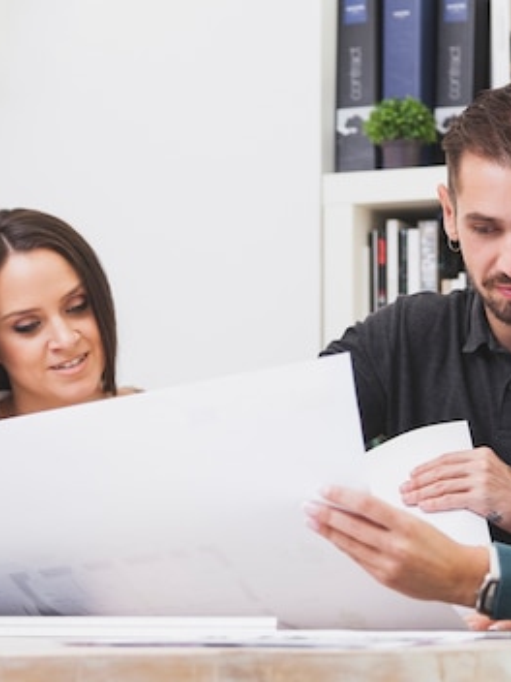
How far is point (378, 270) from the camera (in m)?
3.115
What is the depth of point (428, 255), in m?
3.096
